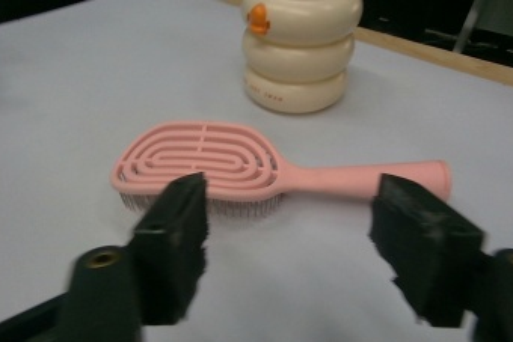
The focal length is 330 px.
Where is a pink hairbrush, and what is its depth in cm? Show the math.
Position in the image: (219, 148)
Opposite edges: (117, 162), (449, 178)
Apparent span = sqrt((449 - 117)^2 + (178 - 162)^2) = 332 px
True span: about 21.8 cm
Distance = focal length * true span / apparent span = 330 * 21.8 / 332 = 21.7 cm
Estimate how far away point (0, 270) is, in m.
0.20
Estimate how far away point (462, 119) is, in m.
0.30
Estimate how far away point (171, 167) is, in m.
0.22
